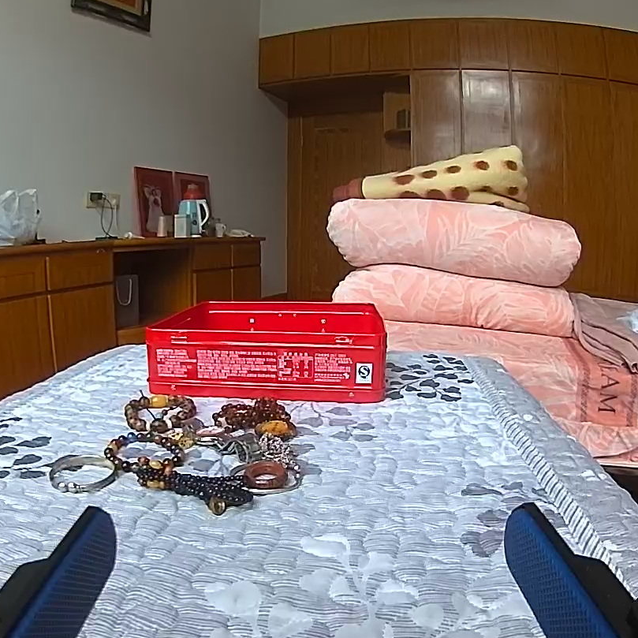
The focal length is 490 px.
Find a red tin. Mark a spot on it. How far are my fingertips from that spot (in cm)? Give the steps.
Where the fingertips would meet: at (313, 504), depth ≈ 12.9 cm
Red tin: at (265, 360), depth ≈ 46.9 cm
Ahead = object depth - fingertip depth = 46.9 - 12.9 = 34.0 cm
Right of the fingertips ≈ -4.4 cm
Down from the fingertips ≈ -4.7 cm
Total distance = sqrt(ahead^2 + right^2 + down^2) = sqrt(34.0^2 + (-4.4)^2 + (-4.7)^2) = 34.6 cm
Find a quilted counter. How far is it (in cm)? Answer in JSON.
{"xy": [311, 622], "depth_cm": 18.5}
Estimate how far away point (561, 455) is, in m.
0.343
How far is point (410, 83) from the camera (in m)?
3.258
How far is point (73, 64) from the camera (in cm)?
200.4
